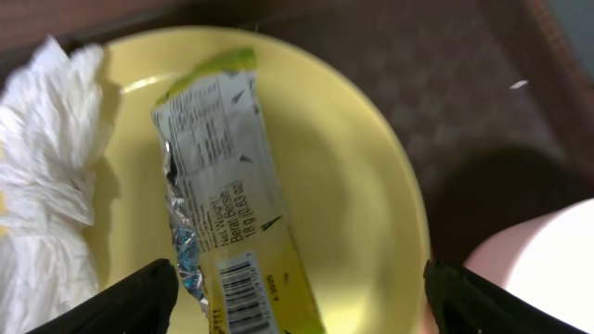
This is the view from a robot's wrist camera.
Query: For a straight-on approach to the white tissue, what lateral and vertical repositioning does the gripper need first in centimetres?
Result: The move is 9.6 centimetres left and 4.4 centimetres up.
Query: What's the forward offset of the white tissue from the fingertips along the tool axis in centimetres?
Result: 4.5 centimetres along the approach axis.
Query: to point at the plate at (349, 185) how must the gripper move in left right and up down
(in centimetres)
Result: About 2.4 centimetres right and 0.2 centimetres up.
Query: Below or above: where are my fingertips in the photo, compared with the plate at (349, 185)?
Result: The fingertips appear below the plate at (349, 185) in the photo.
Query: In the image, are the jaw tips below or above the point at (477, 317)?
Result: In the image, the jaw tips are above the point at (477, 317).
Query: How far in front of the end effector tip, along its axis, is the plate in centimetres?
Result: About 5.4 centimetres, forward only.
